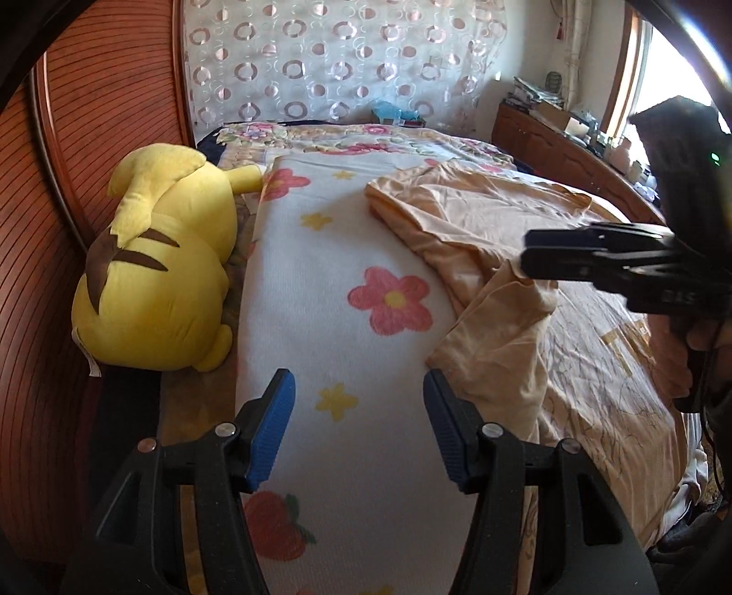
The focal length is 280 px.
range offset the yellow plush toy @ (160,256) behind the peach T-shirt @ (485,215) - 4.4 centimeters
closer one (the white flowered blanket @ (330,256), the cluttered wooden cabinet @ (549,137)) - the white flowered blanket
spatial distance the cluttered wooden cabinet @ (549,137) to the spot at (293,278) - 193.1 centimeters
the spot at (173,291) depth value - 28.1 centimeters
range to the spot at (349,516) - 9.5 centimeters
camera proximity the spot at (322,233) vs the spot at (240,143) - the spot at (322,233)
direct distance the yellow plush toy @ (160,256)–the white flowered blanket @ (330,256) - 24.8 centimeters
